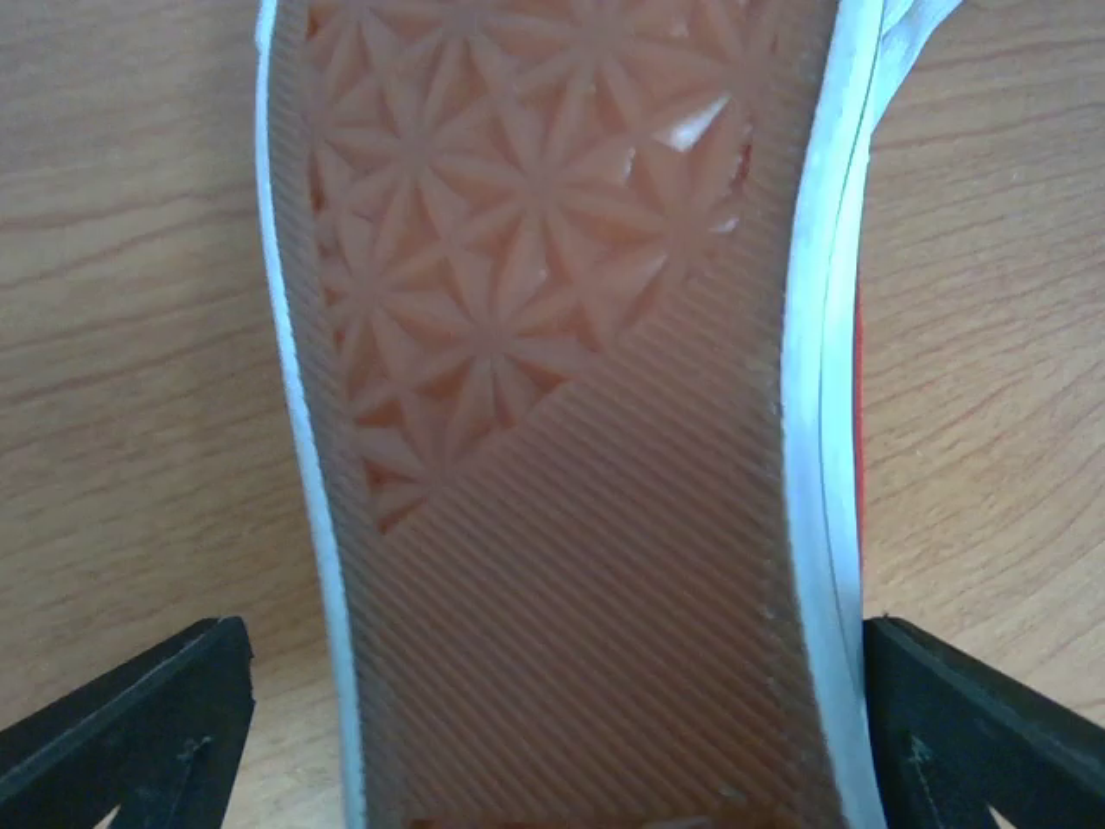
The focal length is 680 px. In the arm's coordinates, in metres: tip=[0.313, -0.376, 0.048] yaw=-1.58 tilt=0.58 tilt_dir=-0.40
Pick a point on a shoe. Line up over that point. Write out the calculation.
Shoe: at (658, 479)
Going straight down, the gripper lands at: (551, 661)
Error right in the picture ≈ 0.005 m
Error up in the picture ≈ 0.025 m
Picture right, in the arm's axes = (cos(yaw), sin(yaw)) = (cos(-1.58), sin(-1.58)) = (-0.009, -1.000)
Picture up, in the arm's axes = (-sin(yaw), cos(yaw)) = (1.000, -0.009)
Move = error right × picture right + error up × picture up = 0.005 × (-0.009, -1.000) + 0.025 × (1.000, -0.009) = (0.025, -0.005) m
Target = tip + move = (0.313, -0.376) + (0.025, -0.005) = (0.338, -0.381) m
Length of the move = √(0.025² + (-0.005)²) = 0.025 m
Lined up already (within 0.02 m)? 0.025 ≥ 0.02, so no
